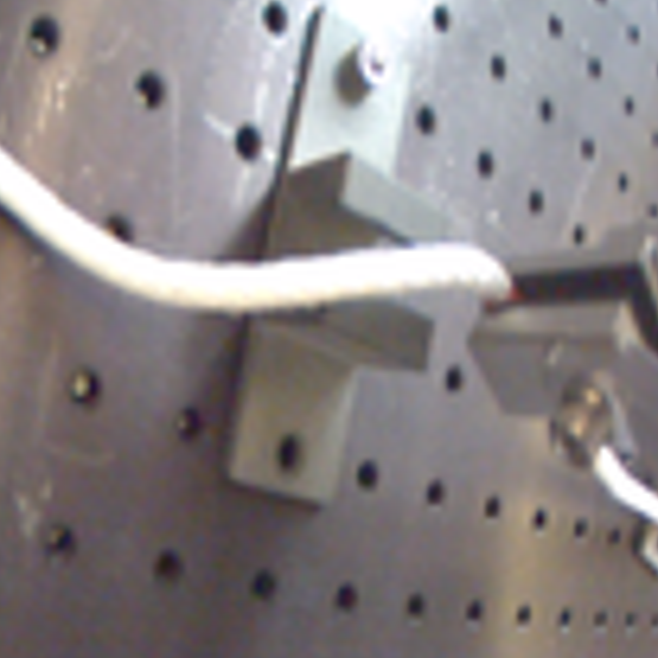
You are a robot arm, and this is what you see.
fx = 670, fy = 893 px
Measured point to point, the surface at (99, 367) and the clip at pixel (309, 348) are 1.9 inches apart.
In the comparison between the clip at pixel (309, 348) and the surface at (99, 367), the closer to the camera is the surface at (99, 367).
The image puts the surface at (3, 405) at a depth of 4.7 inches.
Seen from the camera, the surface at (380, 201) lies at a depth of 5.3 inches.
The Euclidean distance from the surface at (3, 405) to the surface at (533, 635) measures 6.7 inches.
